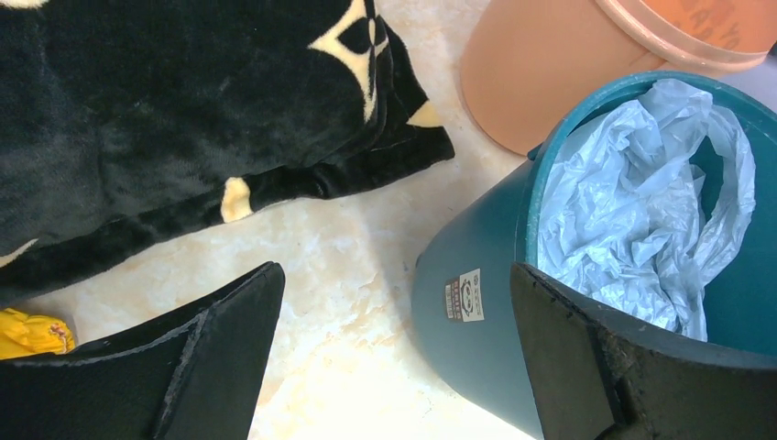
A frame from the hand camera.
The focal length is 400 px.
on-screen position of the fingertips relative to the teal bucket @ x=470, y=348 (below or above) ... Above
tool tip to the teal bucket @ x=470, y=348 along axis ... 1.1 in
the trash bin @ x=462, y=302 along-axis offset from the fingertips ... 2.0 in
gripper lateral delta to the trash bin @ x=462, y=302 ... Right 1.8 in
